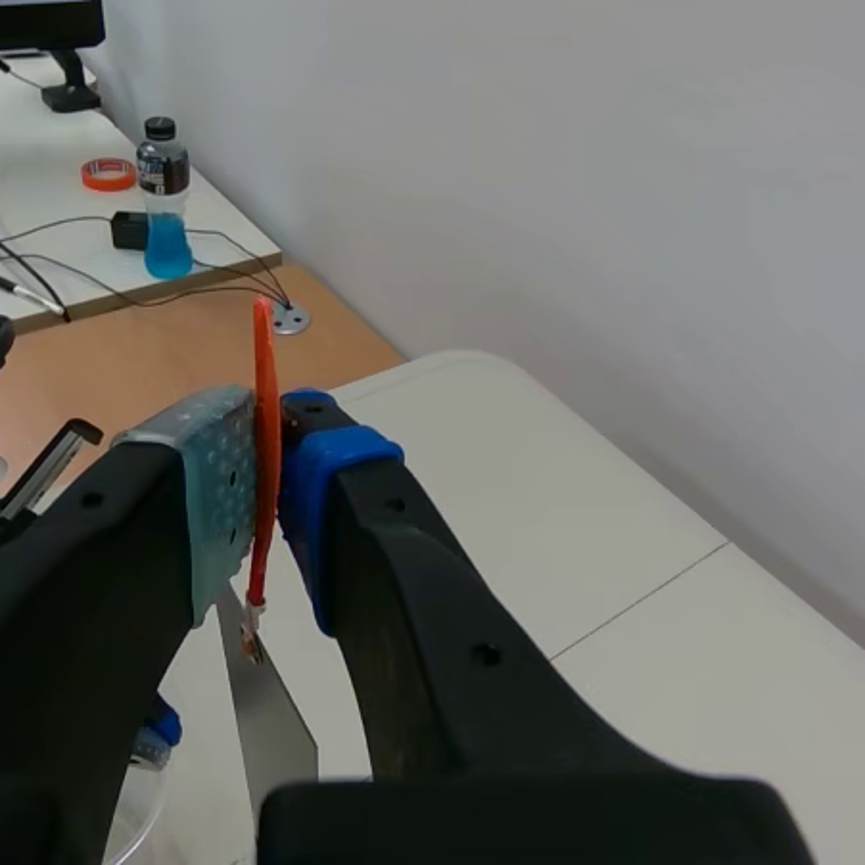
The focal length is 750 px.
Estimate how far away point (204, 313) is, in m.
1.041
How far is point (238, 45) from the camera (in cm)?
109.9
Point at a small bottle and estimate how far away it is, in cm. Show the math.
Position in the image: (163, 169)
Endpoints: (161, 117), (167, 276)
Size in the image = √((167 − 161)² + (276 − 117)²) = 159 px
Physical size ≈ 22.2 cm
Depth = focal length × physical size / size in the image = 750 × 22.2 / 159 = 104.7 cm
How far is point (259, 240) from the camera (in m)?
1.180
